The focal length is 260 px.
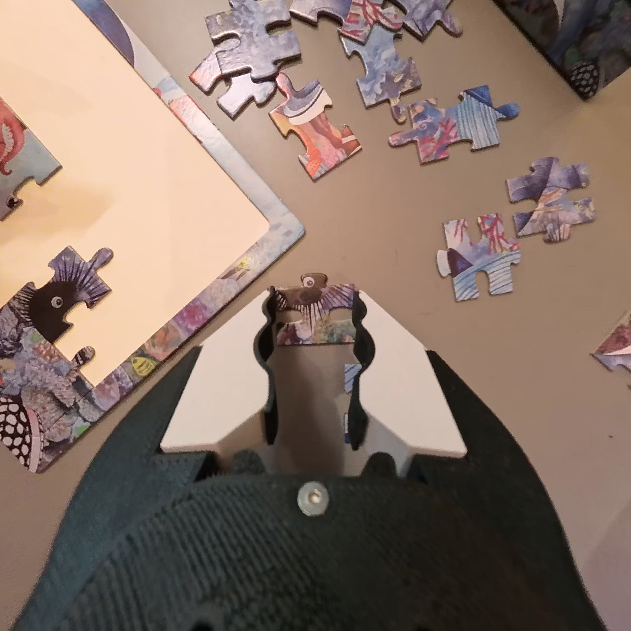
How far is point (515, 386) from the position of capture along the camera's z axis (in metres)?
0.158

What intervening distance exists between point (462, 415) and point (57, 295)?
8.24 inches

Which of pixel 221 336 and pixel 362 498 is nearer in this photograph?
pixel 362 498

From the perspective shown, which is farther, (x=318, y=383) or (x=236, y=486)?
(x=318, y=383)

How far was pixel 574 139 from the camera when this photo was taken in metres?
0.155

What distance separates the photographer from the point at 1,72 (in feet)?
0.493

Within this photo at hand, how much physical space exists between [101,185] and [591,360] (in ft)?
1.001

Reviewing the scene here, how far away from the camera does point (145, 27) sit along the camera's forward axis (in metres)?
0.151

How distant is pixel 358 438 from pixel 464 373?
0.361 feet

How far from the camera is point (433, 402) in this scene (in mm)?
73

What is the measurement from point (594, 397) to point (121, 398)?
0.281 meters

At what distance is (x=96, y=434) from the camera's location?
0.514 feet

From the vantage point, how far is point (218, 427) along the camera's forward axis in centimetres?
6.6

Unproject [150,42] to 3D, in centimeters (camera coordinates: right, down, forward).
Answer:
(-9.4, -15.6, 15.1)

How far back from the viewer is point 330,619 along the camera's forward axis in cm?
3.7

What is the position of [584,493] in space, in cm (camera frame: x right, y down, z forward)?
(16.2, 10.7, 15.9)

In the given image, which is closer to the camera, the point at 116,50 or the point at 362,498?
the point at 362,498
